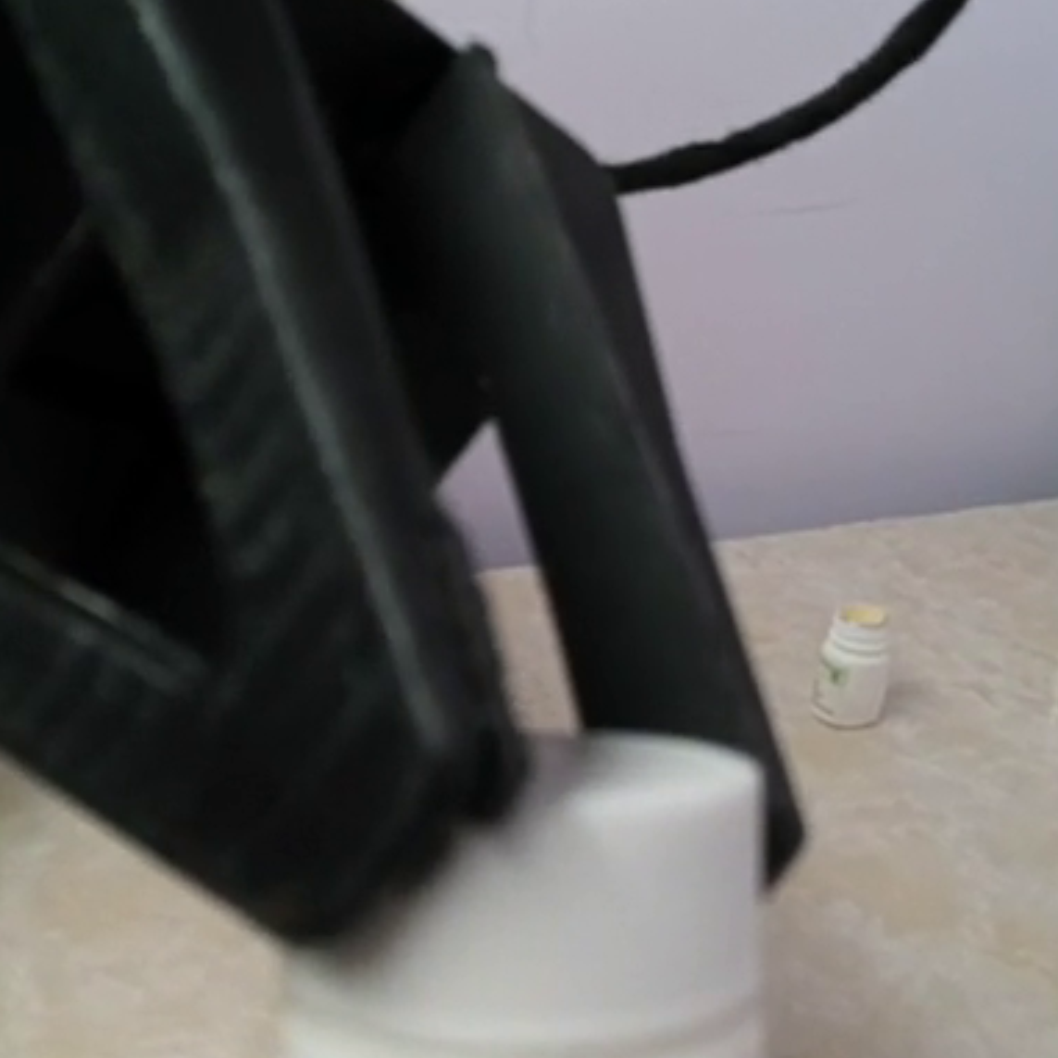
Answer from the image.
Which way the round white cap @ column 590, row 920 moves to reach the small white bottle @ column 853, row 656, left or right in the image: right.
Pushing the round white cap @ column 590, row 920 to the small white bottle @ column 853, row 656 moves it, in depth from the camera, farther
